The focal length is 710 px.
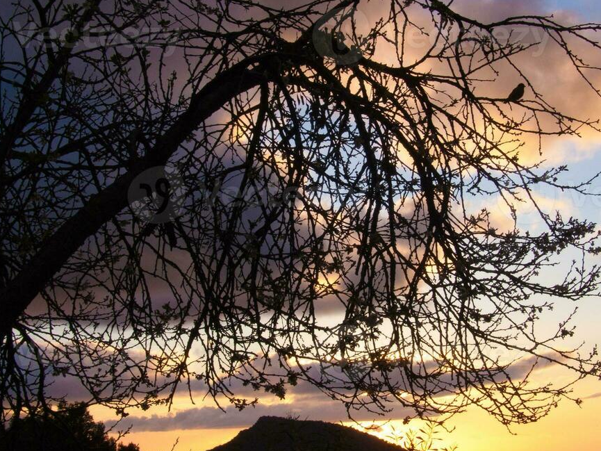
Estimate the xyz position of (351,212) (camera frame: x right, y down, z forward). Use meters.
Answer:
(0.33, -0.08, 4.56)

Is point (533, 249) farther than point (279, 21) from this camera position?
No

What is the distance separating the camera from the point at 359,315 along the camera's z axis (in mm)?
4284

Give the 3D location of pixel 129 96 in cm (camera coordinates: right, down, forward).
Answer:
(-156, -118, 660)

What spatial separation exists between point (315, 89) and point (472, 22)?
1219 mm

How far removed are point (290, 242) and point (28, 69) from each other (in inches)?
115

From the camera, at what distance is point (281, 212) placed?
4.68 m

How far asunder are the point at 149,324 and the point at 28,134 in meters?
1.89

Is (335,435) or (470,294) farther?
(335,435)

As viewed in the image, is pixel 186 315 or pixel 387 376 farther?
pixel 186 315

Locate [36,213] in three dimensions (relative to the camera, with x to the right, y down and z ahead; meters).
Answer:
(-2.33, -0.11, 6.42)

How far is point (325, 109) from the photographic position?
4684 mm

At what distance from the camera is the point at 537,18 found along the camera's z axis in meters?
4.95

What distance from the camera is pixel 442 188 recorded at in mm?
4613

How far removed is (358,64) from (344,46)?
164 millimetres

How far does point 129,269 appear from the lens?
583 cm

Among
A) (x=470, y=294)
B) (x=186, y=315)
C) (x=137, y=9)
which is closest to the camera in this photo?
(x=470, y=294)

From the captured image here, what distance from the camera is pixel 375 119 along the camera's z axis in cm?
477

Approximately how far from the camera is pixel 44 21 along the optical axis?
6178mm

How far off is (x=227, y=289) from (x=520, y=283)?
6.31ft

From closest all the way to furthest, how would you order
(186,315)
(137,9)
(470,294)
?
(470,294) → (186,315) → (137,9)

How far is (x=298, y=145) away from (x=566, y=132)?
1.88 metres

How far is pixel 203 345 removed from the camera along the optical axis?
5019 mm
